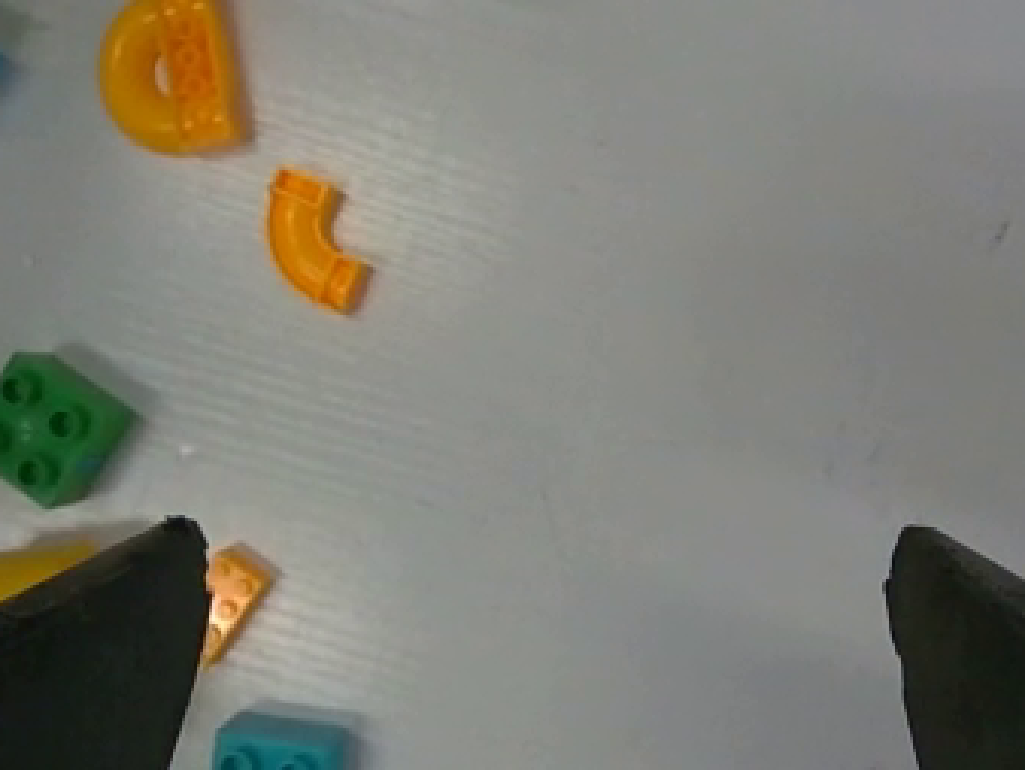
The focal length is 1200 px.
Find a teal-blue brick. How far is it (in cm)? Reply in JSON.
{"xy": [280, 768], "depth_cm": 31.9}
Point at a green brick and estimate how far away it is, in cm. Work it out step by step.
Position in the image: (47, 428)
Opposite edges: (10, 484), (82, 375)
Size in the image = √((82 − 10)² + (484 − 375)²) = 131 px
Actual size ≈ 3.5 cm
Distance = focal length × actual size / size in the image = 1200 × 3.5 / 131 = 32.1 cm
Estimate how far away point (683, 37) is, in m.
0.327
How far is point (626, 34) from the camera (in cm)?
32.8
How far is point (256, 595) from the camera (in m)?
0.332
